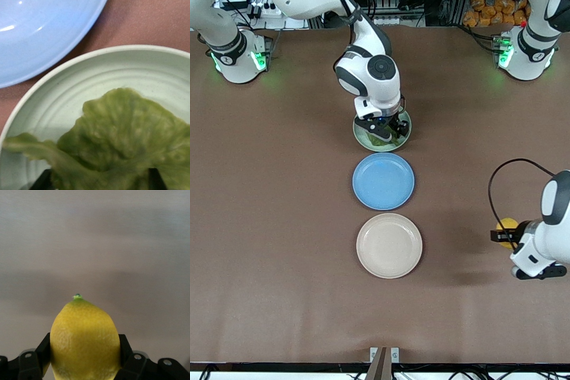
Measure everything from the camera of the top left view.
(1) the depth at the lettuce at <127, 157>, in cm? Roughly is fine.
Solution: 14 cm
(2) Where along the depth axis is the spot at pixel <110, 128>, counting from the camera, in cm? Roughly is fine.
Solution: 14 cm
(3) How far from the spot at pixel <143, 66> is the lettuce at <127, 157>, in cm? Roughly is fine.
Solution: 7 cm
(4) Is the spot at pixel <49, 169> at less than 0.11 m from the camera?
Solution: Nope
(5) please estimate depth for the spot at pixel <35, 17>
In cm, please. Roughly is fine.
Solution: 14 cm
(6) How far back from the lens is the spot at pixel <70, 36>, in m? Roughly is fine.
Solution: 0.12 m
